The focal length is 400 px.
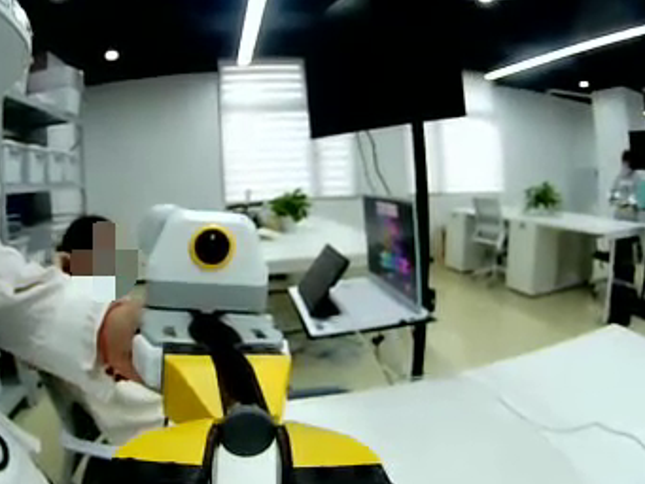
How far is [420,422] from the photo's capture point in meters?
0.624

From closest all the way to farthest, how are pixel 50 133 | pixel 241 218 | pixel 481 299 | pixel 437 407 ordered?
pixel 241 218 → pixel 437 407 → pixel 50 133 → pixel 481 299

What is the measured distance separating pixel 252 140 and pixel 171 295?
4.392 m

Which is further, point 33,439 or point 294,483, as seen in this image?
point 33,439

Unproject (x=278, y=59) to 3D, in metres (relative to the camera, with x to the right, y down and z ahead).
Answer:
(-0.446, -2.170, 4.425)

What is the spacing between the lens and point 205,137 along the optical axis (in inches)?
166.28

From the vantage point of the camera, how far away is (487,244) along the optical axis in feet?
14.153

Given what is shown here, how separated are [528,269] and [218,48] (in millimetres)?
3995

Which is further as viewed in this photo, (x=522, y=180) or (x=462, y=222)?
(x=522, y=180)

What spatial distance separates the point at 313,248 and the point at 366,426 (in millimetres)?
1733

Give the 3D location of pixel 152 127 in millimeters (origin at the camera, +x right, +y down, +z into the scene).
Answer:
(-1849, -1284, 4036)

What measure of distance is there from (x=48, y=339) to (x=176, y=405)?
9.25 inches

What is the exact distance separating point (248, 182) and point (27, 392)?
3.304m

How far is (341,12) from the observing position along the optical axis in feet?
3.167

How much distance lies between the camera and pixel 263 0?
265.4cm

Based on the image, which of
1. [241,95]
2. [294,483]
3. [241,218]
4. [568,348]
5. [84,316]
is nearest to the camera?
[294,483]

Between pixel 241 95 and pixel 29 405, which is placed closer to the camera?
pixel 29 405

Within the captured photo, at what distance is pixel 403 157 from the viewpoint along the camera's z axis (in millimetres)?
4640

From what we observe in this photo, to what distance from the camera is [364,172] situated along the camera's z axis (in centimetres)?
481.8

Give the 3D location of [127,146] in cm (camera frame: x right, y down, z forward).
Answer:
(-211.6, -106.8, 396.7)

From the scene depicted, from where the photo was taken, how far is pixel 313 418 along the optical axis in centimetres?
64.4

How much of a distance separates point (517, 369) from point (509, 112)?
5.210 metres

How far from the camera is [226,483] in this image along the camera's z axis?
46.7 cm
